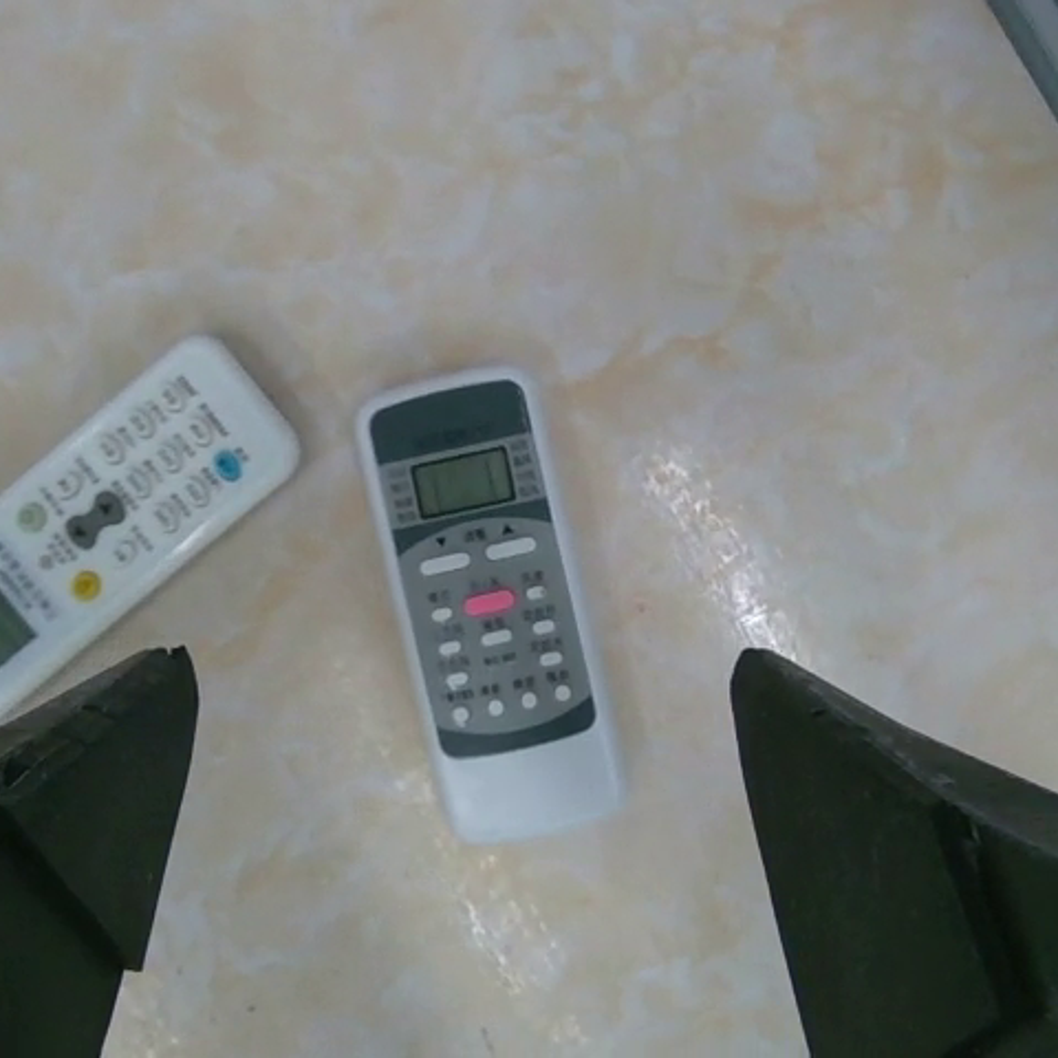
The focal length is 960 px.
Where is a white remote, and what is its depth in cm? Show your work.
Location: (179, 457)
Edges: (31, 471), (140, 601)
Size in pixels = √((140 − 31)² + (601 − 471)²) = 170 px
True size ≈ 4.9 cm
Depth = focal length × true size ÷ size in pixels = 960 × 4.9 ÷ 170 = 27.7 cm
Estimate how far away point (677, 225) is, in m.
0.284
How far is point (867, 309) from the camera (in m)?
0.281
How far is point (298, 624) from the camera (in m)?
0.289
